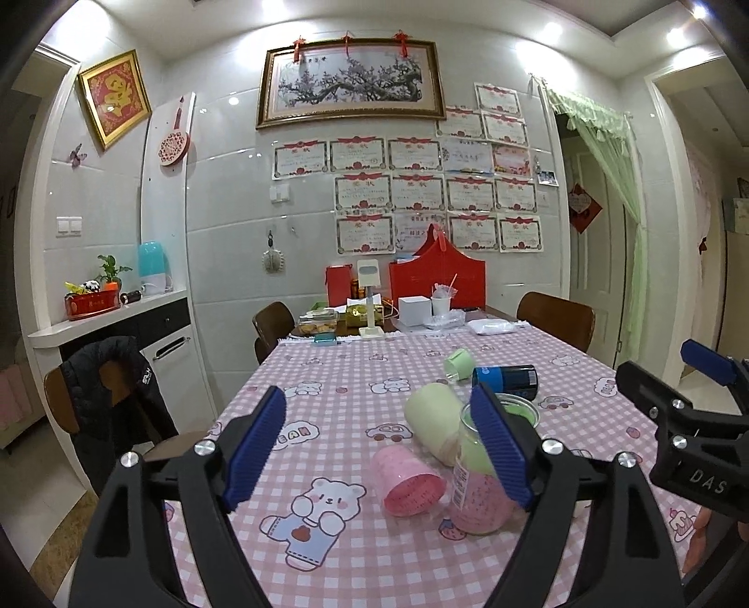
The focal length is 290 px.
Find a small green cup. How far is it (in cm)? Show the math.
Position in the image: (458, 366)
Opposite edges: (454, 351), (464, 379)
Size in the image = sqrt((464 - 454)**2 + (379 - 351)**2) = 30 px
Real size ~ 5.8 cm
Depth = focal length * real size / size in the image = 290 * 5.8 / 30 = 56.1 cm
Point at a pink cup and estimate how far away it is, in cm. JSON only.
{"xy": [407, 486], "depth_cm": 24.9}
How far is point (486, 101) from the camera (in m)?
1.21
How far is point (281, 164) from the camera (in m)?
1.25
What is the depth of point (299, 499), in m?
0.28
